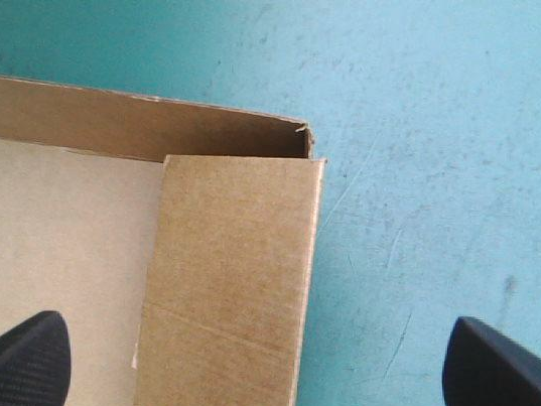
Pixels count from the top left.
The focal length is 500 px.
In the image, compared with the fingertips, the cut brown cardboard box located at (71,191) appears higher.
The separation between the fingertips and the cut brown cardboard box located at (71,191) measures 250mm.
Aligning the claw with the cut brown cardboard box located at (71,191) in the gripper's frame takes 124mm to the left and 29mm down.
